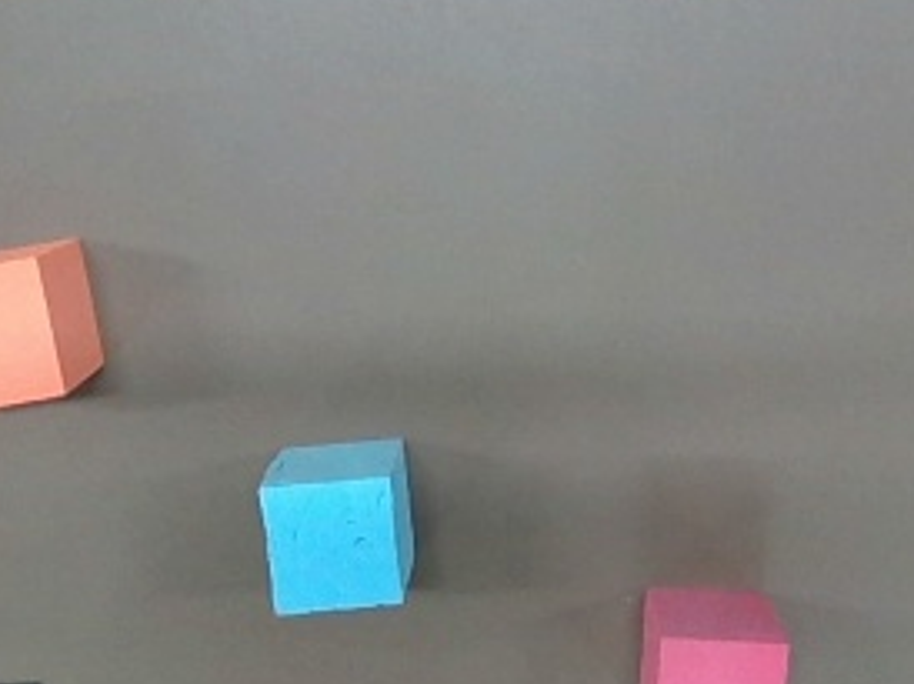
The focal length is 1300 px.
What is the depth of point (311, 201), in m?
0.61
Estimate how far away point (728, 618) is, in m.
0.60
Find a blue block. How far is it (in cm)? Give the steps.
Location: (331, 498)
Edge pixels: (330, 444), (345, 610)
Apparent size = sqrt((345 - 330)**2 + (610 - 444)**2) = 167 px
Real size ~ 7.6 cm
Distance = focal length * real size / apparent size = 1300 * 7.6 / 167 = 59.2 cm
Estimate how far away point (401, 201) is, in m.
0.61
